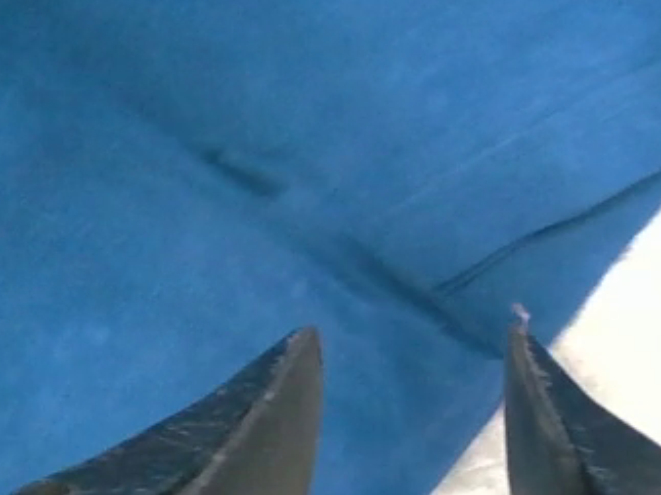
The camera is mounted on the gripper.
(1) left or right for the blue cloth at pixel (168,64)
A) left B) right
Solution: A
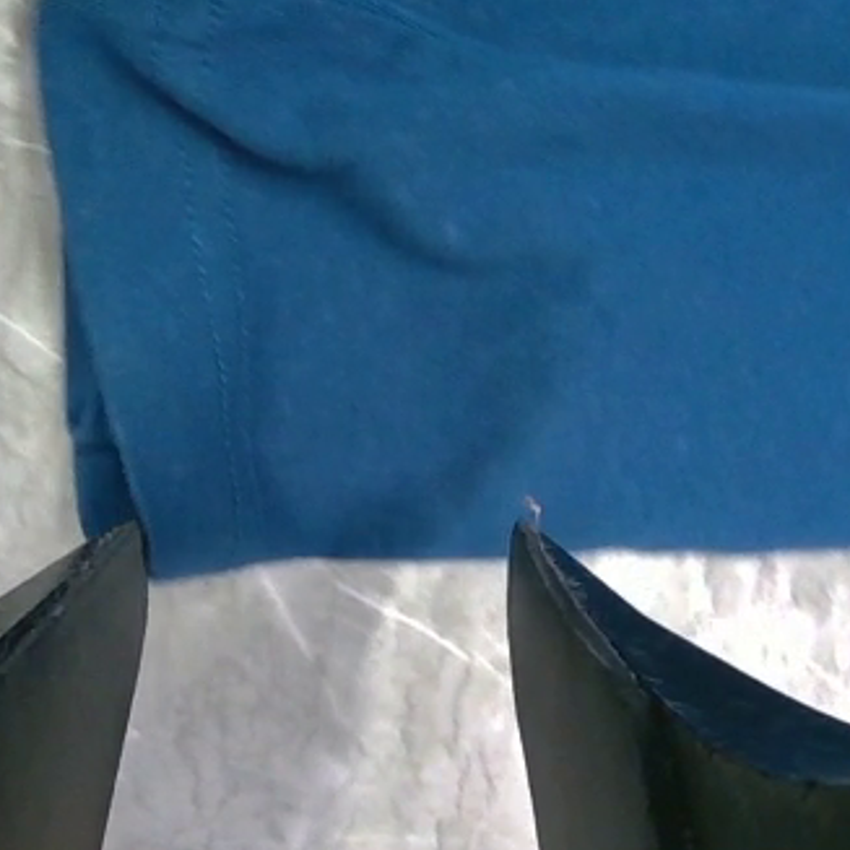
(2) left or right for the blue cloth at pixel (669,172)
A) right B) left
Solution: A
